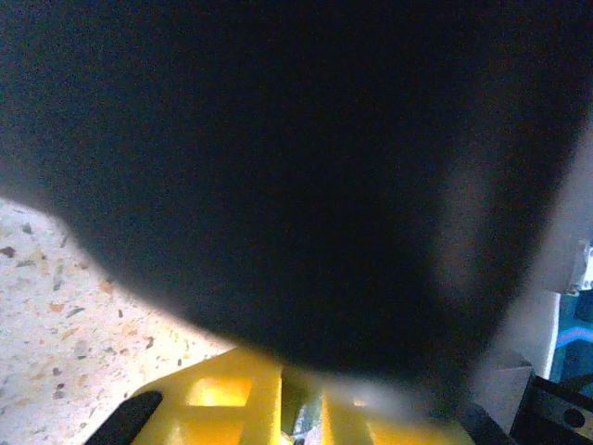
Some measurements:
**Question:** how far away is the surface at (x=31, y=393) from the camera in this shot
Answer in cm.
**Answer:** 7.4 centimeters

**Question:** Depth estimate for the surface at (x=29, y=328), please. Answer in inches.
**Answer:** 2.8 inches

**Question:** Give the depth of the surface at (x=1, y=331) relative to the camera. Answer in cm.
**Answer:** 6.6 centimeters

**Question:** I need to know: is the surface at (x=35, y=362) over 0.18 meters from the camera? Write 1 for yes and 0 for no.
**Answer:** 0

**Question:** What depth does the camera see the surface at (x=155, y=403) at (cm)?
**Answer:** 5.9 centimeters

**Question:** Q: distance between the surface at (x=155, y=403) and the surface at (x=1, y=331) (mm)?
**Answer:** 34 millimeters

